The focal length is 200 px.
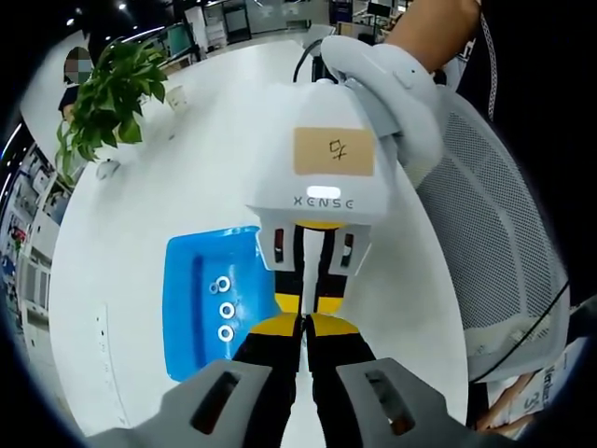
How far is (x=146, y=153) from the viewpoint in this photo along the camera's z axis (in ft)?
1.26

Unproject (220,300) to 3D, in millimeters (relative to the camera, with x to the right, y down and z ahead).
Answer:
(-99, 92, 213)

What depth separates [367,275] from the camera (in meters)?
0.22

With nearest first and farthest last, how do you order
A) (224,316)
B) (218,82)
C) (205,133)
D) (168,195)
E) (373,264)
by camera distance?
(224,316) → (373,264) → (168,195) → (205,133) → (218,82)

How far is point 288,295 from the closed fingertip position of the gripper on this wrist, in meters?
0.04

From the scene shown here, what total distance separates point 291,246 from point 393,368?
107 millimetres

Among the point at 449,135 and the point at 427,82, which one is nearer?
the point at 427,82

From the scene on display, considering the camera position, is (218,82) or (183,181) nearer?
(183,181)

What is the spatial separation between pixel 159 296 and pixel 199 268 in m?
0.08

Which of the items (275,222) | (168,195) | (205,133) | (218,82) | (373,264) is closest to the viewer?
(275,222)

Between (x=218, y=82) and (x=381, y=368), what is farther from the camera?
(x=218, y=82)

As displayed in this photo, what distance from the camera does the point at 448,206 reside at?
27.6 centimetres

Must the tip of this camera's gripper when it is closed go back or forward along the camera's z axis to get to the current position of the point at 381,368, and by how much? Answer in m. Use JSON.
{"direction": "back", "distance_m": 0.067}

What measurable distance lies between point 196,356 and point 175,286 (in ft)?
0.30

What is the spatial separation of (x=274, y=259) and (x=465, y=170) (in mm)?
314

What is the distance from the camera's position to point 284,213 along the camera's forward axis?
6.5 centimetres

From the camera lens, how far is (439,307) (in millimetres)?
191

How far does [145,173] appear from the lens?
1.128ft

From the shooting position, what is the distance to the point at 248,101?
0.44 m

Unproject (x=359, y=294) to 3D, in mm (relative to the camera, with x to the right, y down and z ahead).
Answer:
(66, 81, 211)

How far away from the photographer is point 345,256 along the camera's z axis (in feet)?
0.47

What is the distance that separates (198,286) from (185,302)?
0.101 ft

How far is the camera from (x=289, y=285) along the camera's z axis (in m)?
0.15

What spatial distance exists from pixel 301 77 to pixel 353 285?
600 mm

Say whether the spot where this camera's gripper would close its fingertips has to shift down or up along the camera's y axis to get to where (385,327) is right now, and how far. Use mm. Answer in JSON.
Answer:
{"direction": "down", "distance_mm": 59}

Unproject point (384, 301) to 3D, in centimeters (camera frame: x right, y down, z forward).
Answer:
(9.7, 9.0, 20.4)

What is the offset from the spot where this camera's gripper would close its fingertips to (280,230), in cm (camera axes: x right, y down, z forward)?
(-1.9, -5.5, 2.6)
